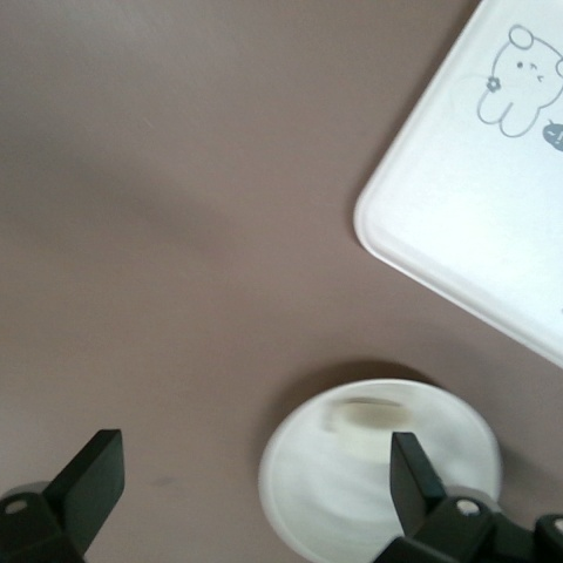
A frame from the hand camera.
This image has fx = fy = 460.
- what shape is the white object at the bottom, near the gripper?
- it's round, roughly like a circle.
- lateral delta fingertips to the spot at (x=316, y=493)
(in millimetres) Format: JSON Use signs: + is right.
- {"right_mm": 38}
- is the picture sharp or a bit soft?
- a bit soft and blurry
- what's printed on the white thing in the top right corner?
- a grey cartoon animal drawing
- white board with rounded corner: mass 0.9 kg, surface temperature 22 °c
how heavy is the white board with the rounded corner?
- its mass is 0.9 kg.
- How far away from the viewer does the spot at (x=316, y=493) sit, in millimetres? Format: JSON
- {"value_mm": 407}
